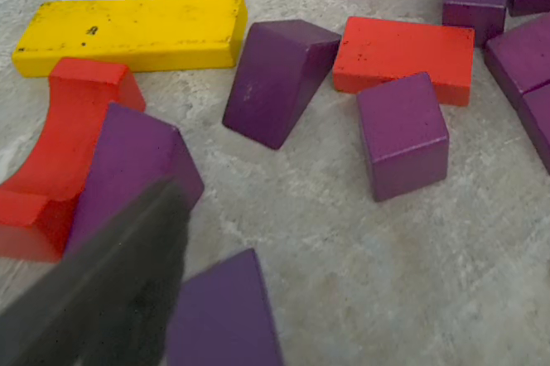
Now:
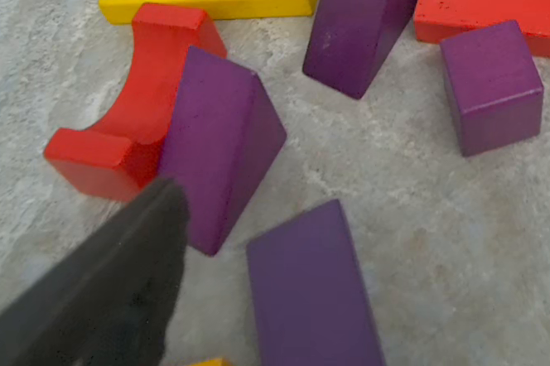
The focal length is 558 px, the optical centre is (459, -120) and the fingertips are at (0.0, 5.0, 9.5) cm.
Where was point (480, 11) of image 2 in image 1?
[396, 63]
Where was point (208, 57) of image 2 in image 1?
[128, 112]
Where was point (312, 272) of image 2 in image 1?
[228, 320]
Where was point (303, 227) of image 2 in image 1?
[219, 276]
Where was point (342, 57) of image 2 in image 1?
[262, 108]
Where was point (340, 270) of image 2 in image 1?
[255, 316]
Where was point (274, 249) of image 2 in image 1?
[190, 300]
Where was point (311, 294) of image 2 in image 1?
[224, 341]
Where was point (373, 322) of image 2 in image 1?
[283, 365]
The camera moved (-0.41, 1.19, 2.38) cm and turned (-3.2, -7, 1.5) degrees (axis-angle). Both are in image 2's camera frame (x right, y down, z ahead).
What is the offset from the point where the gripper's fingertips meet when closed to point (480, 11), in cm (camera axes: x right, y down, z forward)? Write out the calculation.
Same point in image 1: (396, 63)
Lens distortion: small, but non-square pixels can throw off triangulation
Estimated depth ≈ 22.4 cm
Right of the camera ≈ 0.9 cm
Down from the camera ≈ 4.9 cm
Offset = (right, down, depth) - fingertips = (0.9, 4.9, 22.4) - (0.0, 5.0, 9.5) = (0.9, -0.1, 12.9) cm
Between the fingers? no
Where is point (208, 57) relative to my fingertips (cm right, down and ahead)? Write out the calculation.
Same point in image 1: (128, 112)
Lens distortion: small
Corrected for the turn = (128, 112) rotated by (3.2, 7, -1.5) degrees = (225, 71)
Parallax in x = 225 - 208 = 17 px
Pixels from centre = 225 - 459 = -234 px
Depth = (focal length * move right - pixels from centre * move ahead) / parallax = (558 * (-0.41) - (-234) * 2.38) / 17 = (-228.78 - (-556.92)) / 17 = 328.14 / 17 = 19.3 cm
Right of the camera ≈ -8.7 cm
Down from the camera ≈ 5.7 cm
Offset = (right, down, depth) - fingertips = (-8.7, 5.7, 19.3) - (0.0, 5.0, 9.5) = (-8.7, 0.7, 9.8) cm
Between the fingers? no
